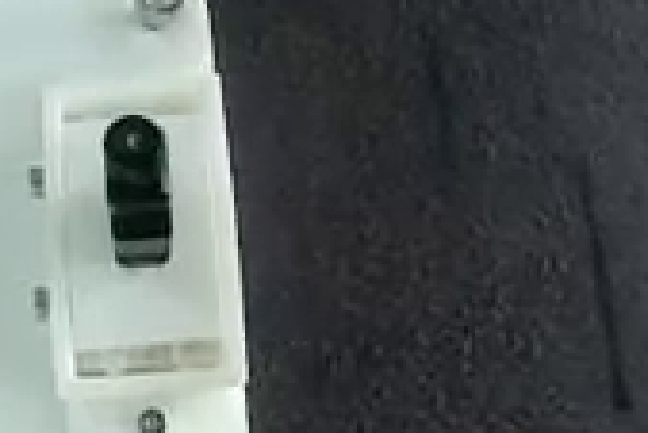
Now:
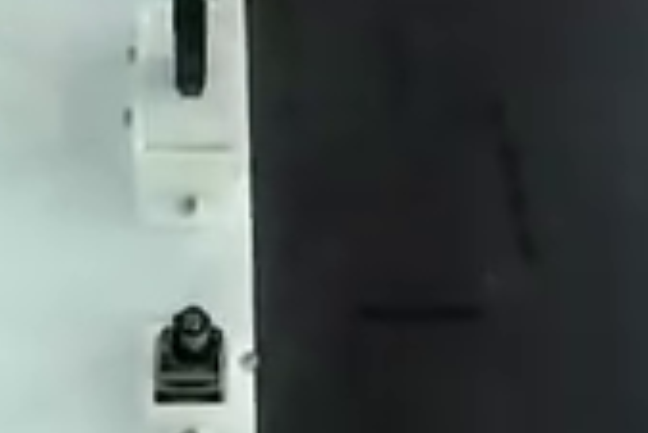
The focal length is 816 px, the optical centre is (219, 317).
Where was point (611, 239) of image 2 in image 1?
out of view
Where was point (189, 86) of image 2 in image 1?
[139, 261]
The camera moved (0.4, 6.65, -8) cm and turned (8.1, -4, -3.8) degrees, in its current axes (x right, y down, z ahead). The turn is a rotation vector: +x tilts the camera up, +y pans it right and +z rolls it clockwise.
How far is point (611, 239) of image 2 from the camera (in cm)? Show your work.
Match in image 1: out of view, so can't triangulate
Depth ≈ 23.6 cm
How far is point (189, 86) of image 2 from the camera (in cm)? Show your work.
Match in image 1: (139, 261)
Lens distortion: too large to triangulate
Depth ≈ 19.9 cm
